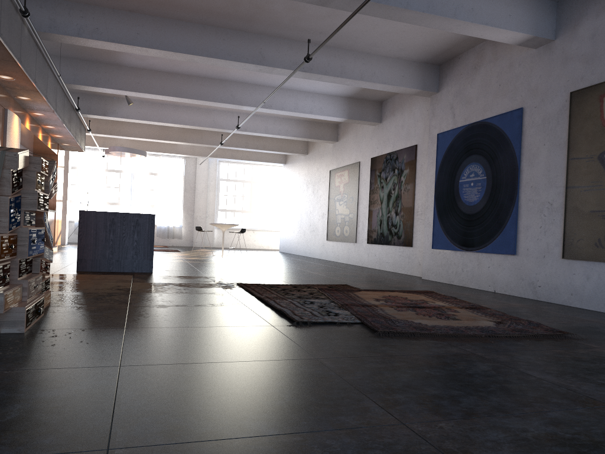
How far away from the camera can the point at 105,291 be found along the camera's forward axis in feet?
19.2

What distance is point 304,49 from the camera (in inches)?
346

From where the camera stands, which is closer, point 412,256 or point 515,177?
point 515,177

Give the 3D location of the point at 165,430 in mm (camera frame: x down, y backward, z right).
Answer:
(706, -1922, -584)

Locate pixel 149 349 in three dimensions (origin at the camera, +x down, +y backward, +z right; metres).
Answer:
(0.68, -3.18, -1.07)

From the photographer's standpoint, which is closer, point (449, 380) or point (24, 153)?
point (449, 380)

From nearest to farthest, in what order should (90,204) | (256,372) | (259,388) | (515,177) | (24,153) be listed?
(259,388), (256,372), (24,153), (515,177), (90,204)

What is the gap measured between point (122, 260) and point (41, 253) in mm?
4156

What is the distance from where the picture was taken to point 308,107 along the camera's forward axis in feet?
38.9

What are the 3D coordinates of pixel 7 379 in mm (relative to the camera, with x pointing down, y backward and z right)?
(661, -2449, -1485)

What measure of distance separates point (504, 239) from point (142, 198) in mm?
17107

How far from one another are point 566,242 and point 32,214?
591 centimetres

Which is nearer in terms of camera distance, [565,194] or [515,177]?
[565,194]

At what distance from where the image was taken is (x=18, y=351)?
2993 mm

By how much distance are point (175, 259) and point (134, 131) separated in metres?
5.76

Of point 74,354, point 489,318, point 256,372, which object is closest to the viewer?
point 256,372

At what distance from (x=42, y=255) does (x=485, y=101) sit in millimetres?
6686

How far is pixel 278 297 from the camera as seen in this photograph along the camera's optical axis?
19.4 feet

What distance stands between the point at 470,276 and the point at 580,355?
496 centimetres

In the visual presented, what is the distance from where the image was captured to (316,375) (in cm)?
278

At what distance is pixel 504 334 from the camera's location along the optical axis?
13.7 feet

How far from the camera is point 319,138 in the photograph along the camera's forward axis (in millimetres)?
15026

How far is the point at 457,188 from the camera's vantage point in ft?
29.3
